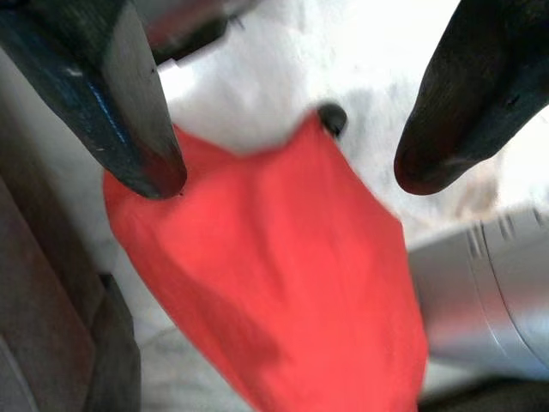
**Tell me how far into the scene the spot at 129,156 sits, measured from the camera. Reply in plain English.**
The spot at 129,156 appears at a camera distance of 71mm.

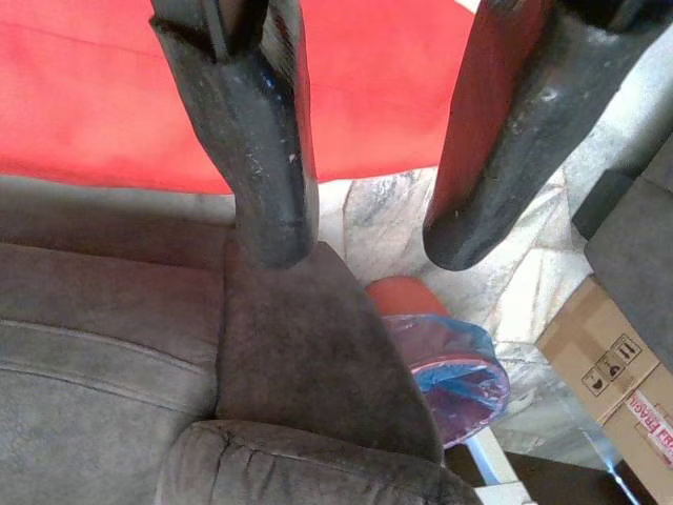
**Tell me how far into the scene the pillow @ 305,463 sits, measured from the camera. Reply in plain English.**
The pillow @ 305,463 appears at a camera distance of 316mm.

